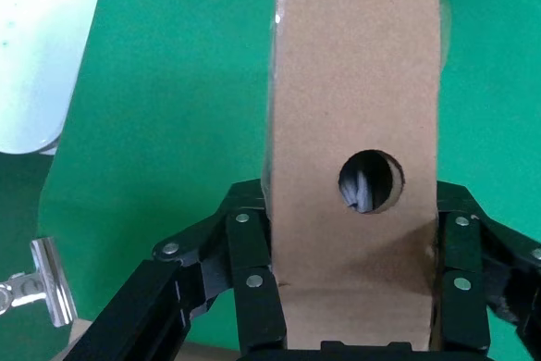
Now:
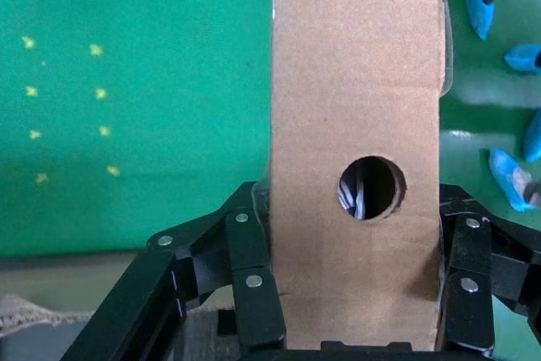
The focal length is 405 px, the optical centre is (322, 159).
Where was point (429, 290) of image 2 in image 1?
moved
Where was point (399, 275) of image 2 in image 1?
moved
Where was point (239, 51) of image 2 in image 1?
out of view
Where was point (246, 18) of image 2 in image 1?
out of view
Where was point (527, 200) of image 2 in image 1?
out of view
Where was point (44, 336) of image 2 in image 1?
out of view
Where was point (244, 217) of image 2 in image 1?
on the gripper
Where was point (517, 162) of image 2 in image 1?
out of view
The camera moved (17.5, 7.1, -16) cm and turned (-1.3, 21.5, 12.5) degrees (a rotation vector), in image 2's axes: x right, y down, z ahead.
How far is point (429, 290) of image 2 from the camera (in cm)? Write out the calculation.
In image 1: it moved, so can't triangulate
Depth ~ 11.5 cm
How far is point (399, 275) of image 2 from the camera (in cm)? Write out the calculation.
In image 1: it moved, so can't triangulate
Depth ~ 11.4 cm
